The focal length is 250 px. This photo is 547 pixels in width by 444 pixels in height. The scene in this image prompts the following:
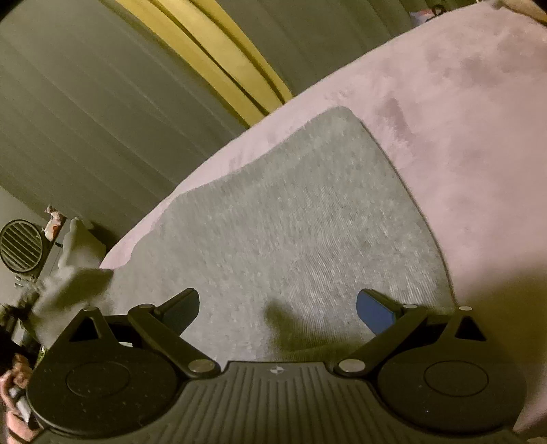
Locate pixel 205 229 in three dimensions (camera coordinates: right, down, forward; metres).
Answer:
(-0.089, 0.002, 0.313)

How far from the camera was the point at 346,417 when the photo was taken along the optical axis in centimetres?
3.9

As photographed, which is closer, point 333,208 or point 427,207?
point 427,207

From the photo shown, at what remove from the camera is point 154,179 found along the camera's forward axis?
1.257 meters

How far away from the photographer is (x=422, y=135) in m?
0.194

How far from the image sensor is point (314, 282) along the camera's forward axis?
18.5cm

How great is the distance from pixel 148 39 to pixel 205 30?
0.856ft

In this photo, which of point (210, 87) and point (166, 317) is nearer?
point (166, 317)

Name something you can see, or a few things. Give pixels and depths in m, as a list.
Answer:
- grey pants (291,222): 0.234 m
- pink bed cover (462,120): 0.168 m

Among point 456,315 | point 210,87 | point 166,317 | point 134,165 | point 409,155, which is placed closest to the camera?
point 456,315

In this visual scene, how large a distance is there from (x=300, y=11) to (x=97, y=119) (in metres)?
1.083

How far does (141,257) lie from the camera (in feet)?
1.242

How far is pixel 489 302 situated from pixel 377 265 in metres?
0.080

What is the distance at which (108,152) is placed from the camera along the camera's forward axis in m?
1.104

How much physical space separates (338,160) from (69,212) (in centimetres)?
185.8

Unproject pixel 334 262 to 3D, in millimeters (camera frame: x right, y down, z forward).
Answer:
(43, 25, 184)

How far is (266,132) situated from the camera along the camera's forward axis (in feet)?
1.344

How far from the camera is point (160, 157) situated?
117.5 cm
